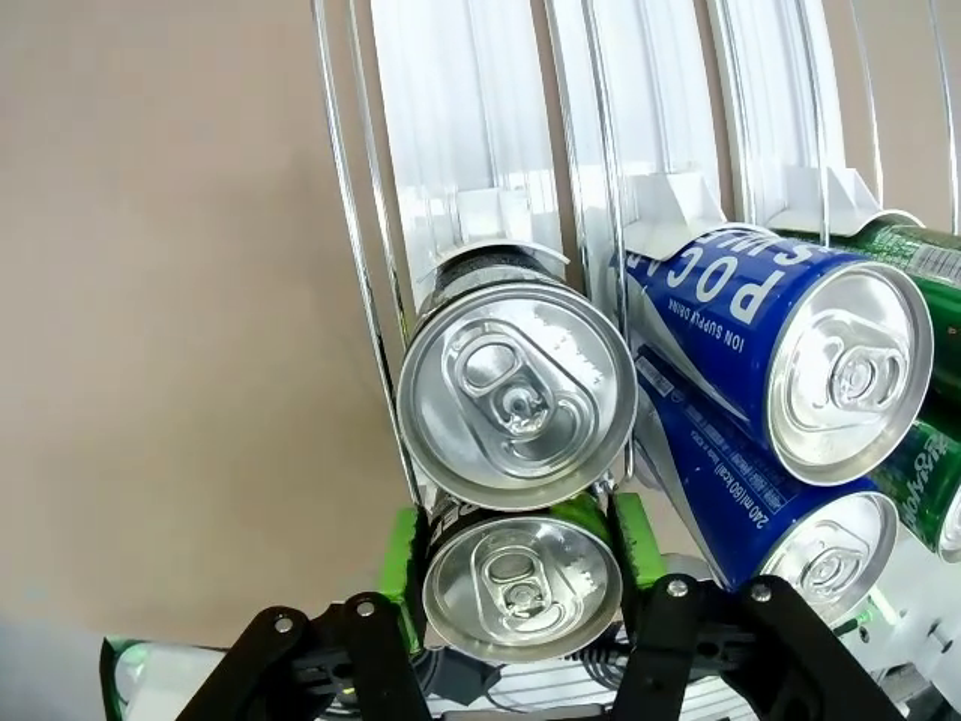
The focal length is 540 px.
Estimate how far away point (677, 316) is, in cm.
14.7
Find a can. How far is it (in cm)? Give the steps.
Location: (518, 389)
Edges: (412, 342), (630, 429)
Span in the image = √((630 - 412)² + (429 - 342)²) = 235 px
Real span ≈ 5.1 cm
Distance = focal length · real span / span in the image = 540 · 5.1 / 235 = 11.7 cm
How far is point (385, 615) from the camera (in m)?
0.098
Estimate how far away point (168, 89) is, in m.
0.196
